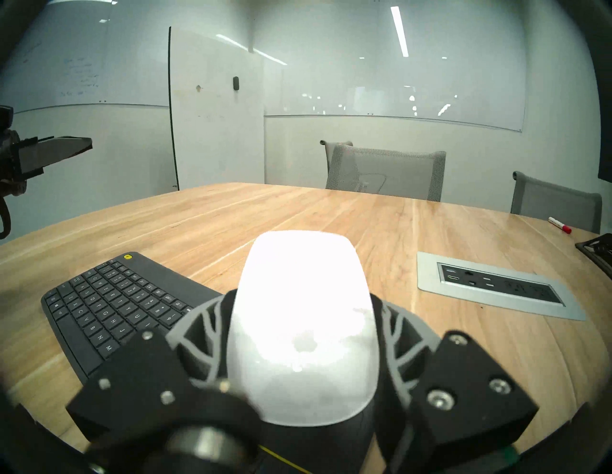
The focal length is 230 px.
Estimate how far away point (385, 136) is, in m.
2.397
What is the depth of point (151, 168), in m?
1.902
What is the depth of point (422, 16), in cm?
183.4
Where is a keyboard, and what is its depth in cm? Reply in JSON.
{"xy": [130, 293], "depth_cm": 21.9}
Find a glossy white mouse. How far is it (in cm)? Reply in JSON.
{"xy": [302, 344], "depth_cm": 8.9}
